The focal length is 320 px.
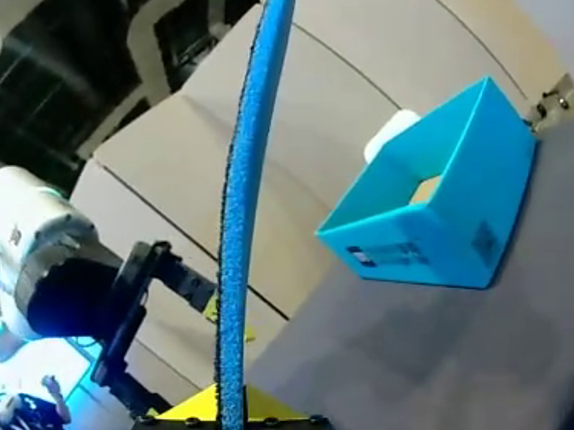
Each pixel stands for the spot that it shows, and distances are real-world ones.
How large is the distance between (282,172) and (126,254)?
1.027m

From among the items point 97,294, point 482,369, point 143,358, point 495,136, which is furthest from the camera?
point 143,358

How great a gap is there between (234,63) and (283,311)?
1.504 m

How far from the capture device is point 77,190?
1519 mm

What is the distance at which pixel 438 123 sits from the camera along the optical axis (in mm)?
572

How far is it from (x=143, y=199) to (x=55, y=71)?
3.740 metres

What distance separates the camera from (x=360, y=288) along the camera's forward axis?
652 mm

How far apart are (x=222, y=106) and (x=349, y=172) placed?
2.857 ft

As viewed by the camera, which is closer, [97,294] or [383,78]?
[97,294]

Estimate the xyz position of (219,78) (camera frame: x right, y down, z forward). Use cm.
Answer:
(-38.7, -86.9, 187.2)

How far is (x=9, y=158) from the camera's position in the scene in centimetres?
344.7

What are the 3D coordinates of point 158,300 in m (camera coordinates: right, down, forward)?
(-0.708, 0.466, 1.632)

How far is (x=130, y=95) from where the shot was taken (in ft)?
15.922

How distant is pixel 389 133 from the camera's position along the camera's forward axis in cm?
182.6

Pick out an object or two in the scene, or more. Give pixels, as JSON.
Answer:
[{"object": "insole", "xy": [244, 198]}]

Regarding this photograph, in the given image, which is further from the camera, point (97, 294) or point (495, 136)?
point (495, 136)

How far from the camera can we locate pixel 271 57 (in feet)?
0.266

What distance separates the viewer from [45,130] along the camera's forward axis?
3.884 metres
